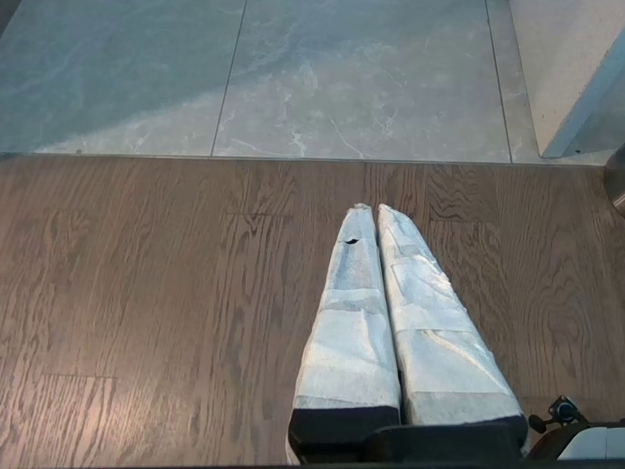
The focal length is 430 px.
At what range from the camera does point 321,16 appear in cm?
110.9

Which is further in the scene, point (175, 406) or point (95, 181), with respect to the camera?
point (95, 181)

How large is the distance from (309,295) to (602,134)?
70.3 centimetres

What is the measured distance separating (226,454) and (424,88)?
0.830 meters

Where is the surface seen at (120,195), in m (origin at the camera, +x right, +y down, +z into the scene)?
(-0.383, -0.077, 0.884)

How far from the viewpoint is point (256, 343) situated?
0.729m

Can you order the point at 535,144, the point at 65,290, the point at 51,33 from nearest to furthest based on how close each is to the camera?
the point at 65,290 → the point at 535,144 → the point at 51,33

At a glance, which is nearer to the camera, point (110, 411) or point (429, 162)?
point (110, 411)

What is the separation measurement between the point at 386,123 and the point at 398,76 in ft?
0.468

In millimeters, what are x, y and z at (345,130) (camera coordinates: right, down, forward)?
(71, -222, 925)

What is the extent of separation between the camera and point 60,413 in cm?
70.4

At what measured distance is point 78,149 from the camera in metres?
0.948

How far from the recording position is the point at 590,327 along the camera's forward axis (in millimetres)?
697

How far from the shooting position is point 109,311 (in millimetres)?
774

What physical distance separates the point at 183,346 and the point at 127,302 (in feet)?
0.448

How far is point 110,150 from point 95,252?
24.1cm

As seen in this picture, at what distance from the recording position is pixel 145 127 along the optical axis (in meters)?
0.965

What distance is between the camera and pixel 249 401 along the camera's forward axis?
0.690 metres

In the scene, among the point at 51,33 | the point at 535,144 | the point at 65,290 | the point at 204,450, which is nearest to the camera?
the point at 204,450

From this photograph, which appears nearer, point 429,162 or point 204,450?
point 204,450

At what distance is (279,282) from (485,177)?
45.6cm

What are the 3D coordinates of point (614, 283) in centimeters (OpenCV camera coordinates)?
(53.4, 8.8, 72.6)

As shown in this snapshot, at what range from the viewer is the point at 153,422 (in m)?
0.687
